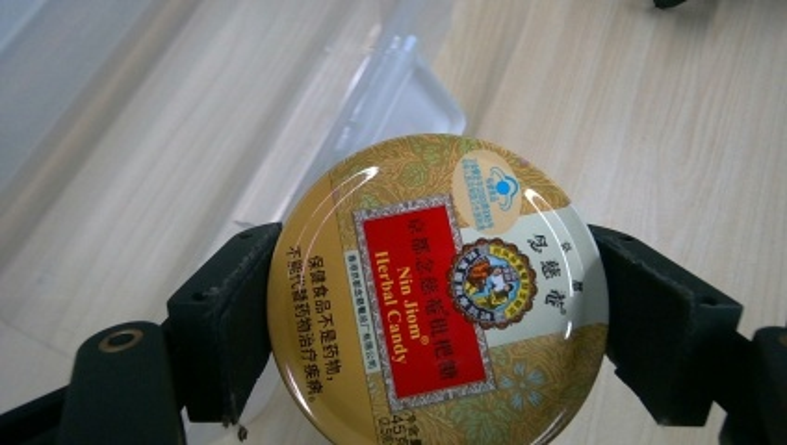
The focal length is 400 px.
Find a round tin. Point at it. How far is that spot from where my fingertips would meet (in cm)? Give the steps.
Where the fingertips would meet: at (427, 249), depth ≈ 11.4 cm
Round tin: at (438, 284), depth ≈ 7.8 cm
Ahead = object depth - fingertip depth = 7.8 - 11.4 = -3.6 cm
Right of the fingertips ≈ -0.1 cm
Down from the fingertips ≈ 0.4 cm
Total distance = sqrt(ahead^2 + right^2 + down^2) = sqrt((-3.6)^2 + (-0.1)^2 + 0.4^2) = 3.6 cm
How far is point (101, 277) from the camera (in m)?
0.231
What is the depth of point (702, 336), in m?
0.065
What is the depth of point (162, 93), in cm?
26.6
